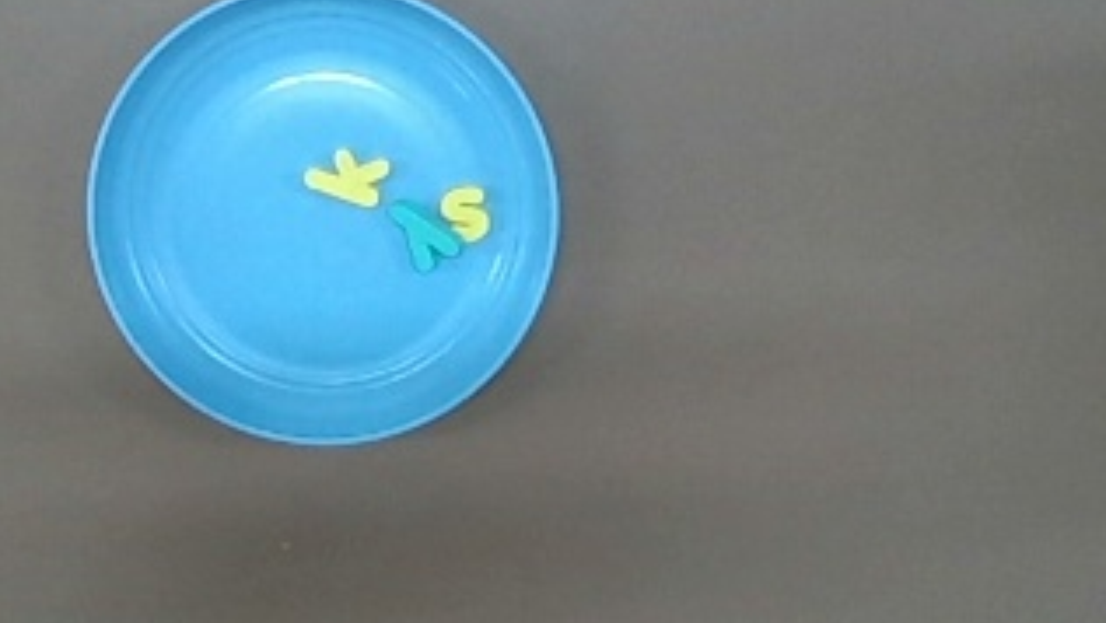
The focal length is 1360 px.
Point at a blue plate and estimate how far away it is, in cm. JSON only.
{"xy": [208, 285], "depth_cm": 58.9}
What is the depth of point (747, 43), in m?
0.581
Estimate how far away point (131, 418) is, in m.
0.605
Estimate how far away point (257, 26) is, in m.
0.566
